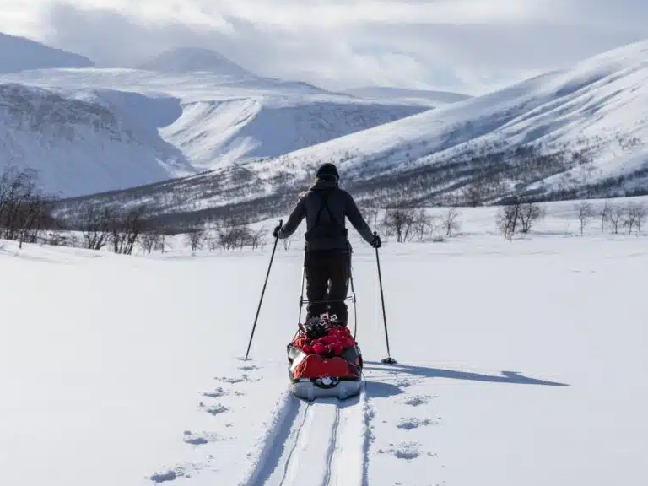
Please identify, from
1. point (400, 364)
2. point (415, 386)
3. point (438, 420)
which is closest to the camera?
point (438, 420)

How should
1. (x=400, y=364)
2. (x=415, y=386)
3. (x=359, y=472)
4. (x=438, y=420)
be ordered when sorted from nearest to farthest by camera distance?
(x=359, y=472), (x=438, y=420), (x=415, y=386), (x=400, y=364)

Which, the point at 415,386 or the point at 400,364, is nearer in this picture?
the point at 415,386

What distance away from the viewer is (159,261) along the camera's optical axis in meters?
34.0

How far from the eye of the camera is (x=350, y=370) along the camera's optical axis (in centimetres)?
777

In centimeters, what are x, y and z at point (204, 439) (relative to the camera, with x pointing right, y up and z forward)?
(-95, -156, 601)

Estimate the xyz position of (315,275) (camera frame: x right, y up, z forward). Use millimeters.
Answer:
(-113, -417, 9710)

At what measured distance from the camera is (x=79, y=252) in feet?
104

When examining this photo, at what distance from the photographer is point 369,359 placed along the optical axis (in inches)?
402

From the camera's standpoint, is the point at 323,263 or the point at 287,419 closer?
the point at 287,419

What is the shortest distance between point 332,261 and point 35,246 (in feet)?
76.7

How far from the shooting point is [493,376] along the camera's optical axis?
28.5 feet

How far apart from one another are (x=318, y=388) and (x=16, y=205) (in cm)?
3963

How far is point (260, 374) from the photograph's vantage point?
874 centimetres

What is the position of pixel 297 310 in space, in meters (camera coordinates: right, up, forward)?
(-0.56, -1.42, 15.85)

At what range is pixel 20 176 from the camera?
41.9m

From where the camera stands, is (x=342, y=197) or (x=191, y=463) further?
(x=342, y=197)

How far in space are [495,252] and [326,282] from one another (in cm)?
6237

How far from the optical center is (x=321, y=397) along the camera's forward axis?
7677 mm

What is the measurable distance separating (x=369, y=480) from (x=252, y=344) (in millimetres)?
5947

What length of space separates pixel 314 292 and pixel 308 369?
2180 mm

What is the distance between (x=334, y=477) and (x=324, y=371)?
2.36 meters

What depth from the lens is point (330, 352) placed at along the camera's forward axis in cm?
793
